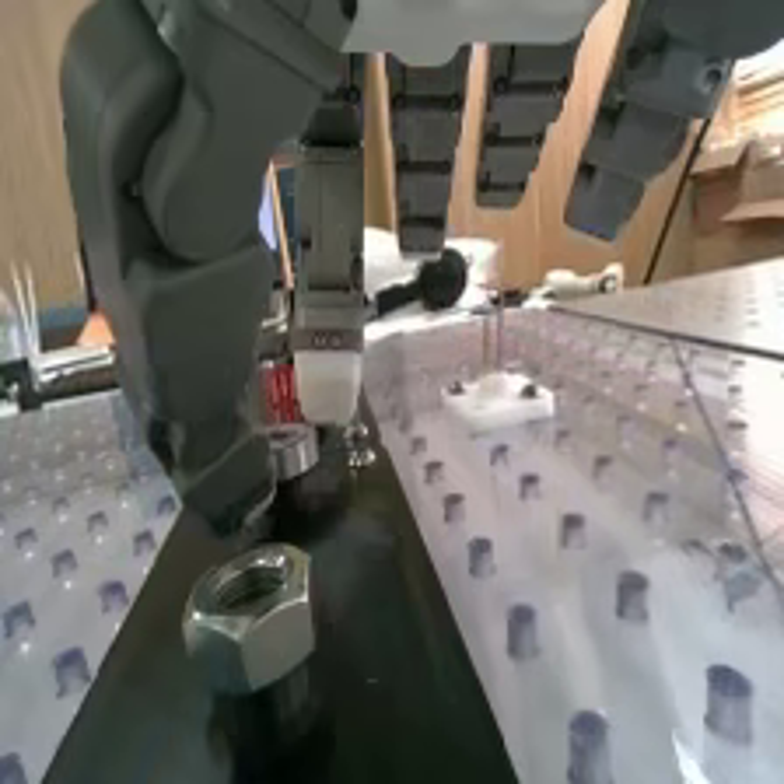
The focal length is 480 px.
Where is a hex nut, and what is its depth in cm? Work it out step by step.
Location: (250, 617)
Endpoints: (182, 623), (312, 616)
Size in the image = √((312 - 182)² + (623 - 616)²) = 130 px
Actual size ≈ 1.9 cm
Depth = focal length × actual size / size in the image = 480 × 1.9 / 130 = 7.0 cm
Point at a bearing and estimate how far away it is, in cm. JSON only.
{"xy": [295, 449], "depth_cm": 13.2}
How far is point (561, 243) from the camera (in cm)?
269.2
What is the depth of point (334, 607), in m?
0.096
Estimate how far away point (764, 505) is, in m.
0.117
